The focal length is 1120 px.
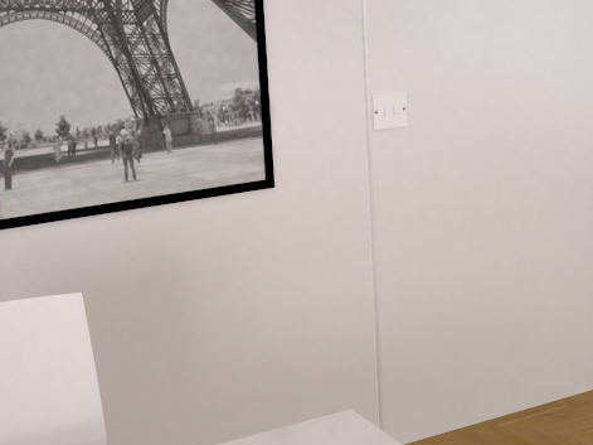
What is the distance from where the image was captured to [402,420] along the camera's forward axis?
348 cm

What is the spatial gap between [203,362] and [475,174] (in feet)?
3.33

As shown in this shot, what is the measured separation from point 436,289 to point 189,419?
0.86m

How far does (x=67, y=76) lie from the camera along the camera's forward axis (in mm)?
2800

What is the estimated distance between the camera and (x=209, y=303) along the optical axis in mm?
3112

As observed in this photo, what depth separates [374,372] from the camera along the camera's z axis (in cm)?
340

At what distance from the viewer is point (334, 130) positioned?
3180mm

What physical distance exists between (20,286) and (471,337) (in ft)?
4.70

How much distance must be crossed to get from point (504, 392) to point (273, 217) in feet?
3.47

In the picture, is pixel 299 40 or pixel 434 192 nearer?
pixel 299 40

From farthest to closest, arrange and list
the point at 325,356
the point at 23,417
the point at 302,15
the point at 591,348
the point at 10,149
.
the point at 591,348 > the point at 325,356 > the point at 302,15 > the point at 10,149 > the point at 23,417

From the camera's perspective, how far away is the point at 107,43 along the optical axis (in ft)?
9.27

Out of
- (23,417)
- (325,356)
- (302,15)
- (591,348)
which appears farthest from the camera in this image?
(591,348)

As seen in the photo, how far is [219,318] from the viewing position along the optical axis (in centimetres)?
314

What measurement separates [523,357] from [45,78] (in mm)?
1803

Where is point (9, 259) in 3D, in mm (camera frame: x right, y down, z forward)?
(-718, 90, 2845)

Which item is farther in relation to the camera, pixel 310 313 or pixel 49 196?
pixel 310 313

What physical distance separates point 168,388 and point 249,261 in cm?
41

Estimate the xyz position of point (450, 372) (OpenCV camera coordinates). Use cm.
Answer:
(49, 47, 353)

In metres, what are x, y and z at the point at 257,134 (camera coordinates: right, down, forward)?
(-0.11, -0.24, 3.06)

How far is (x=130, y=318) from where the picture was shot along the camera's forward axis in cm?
302

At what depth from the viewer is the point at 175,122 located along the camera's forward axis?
2.95m

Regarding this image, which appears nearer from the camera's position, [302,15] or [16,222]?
[16,222]
